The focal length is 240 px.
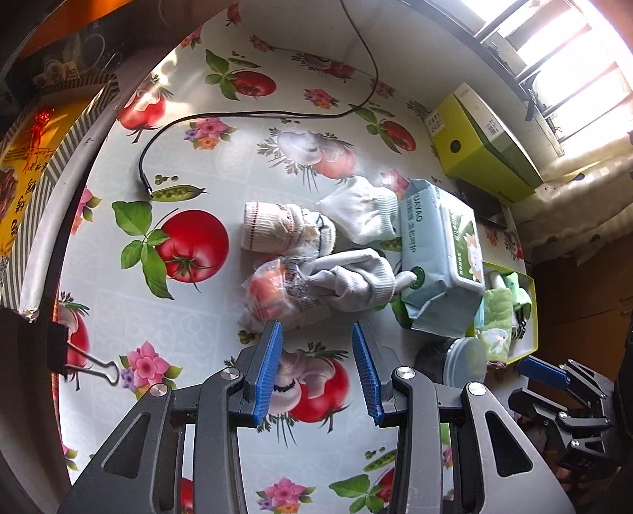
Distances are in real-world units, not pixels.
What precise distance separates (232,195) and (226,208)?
0.58 inches

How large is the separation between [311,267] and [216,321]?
0.091 metres

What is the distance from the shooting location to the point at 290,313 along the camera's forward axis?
7.30 inches

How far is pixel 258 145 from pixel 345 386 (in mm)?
267

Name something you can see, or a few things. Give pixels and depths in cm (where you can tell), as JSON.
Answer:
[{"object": "flowered tablecloth", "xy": [178, 308], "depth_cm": 17.7}, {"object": "white sock", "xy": [364, 214], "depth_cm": 22.0}, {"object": "round plastic container", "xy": [455, 362], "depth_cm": 18.9}, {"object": "rolled cream sock", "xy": [277, 231], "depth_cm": 18.4}, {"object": "yellow-green tray", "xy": [532, 316]}, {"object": "clear plastic bag", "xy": [273, 297]}]

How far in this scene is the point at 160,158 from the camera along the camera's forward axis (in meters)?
0.197

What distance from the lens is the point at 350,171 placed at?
0.279 metres

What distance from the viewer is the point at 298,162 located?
0.255 metres

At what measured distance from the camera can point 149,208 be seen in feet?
0.606

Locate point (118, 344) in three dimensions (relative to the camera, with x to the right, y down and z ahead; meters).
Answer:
(-0.167, 0.067, 0.148)

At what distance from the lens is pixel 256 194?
228 mm

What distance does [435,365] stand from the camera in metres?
0.215

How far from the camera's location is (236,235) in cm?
21.1

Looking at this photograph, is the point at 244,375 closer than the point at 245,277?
Yes

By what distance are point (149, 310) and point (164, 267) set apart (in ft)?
0.129

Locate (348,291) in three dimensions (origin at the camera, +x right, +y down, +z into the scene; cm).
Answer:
(2.5, 2.0, 18.1)

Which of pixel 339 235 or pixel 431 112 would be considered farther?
pixel 431 112

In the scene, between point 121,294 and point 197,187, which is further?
point 197,187
